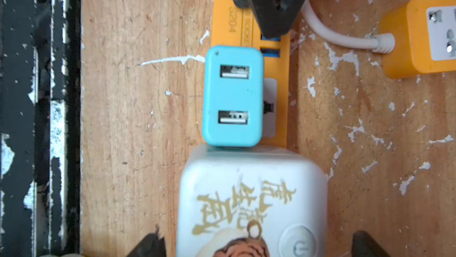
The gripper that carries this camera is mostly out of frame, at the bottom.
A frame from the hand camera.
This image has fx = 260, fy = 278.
Question: In gripper-forward terms, how far away is the teal USB charger near (233, 95) from the tips? No need to be exact. Spell it out.
Answer: Three centimetres.

Question: How much up or down, in end-effector terms, separates the jaws' aim from the white cube plug near (250, 233)? No need to be exact. Spell it out.
Answer: One centimetre up.

Question: As seen by the hand camera, should the hand move up or down to line up on the teal USB charger near (233, 95)?
Answer: Up.

Question: quick check: the teal USB charger near (233, 95) left or right of the tool tip
Answer: Left.

Question: How much distance separates the camera from the white cube plug near (250, 233)? No need to be exact. Spell it out.
Answer: Nine centimetres.

